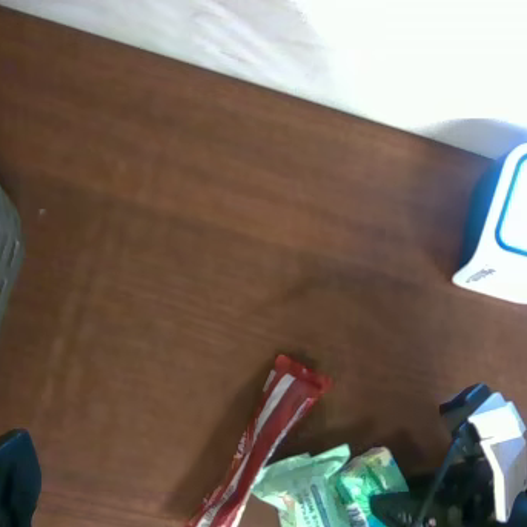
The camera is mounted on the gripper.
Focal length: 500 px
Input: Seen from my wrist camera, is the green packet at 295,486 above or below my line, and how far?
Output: Should be 10.1 inches down.
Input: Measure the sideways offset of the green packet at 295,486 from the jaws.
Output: It's 0.2 inches right.
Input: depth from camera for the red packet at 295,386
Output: Somewhere near 17.4 inches.
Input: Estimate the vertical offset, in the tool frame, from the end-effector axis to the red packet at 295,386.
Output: Move 8.2 inches down.
